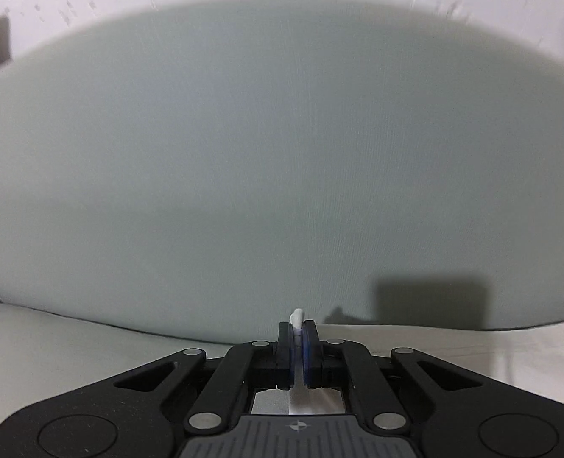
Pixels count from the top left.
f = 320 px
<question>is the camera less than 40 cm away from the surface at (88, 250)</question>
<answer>Yep</answer>
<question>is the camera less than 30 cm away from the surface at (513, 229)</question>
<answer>Yep</answer>
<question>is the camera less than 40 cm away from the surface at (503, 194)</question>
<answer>Yep</answer>
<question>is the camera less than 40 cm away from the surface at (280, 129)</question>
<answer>Yep</answer>
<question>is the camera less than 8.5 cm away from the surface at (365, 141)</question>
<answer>Nope</answer>
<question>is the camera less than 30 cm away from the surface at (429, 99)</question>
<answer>Yep</answer>
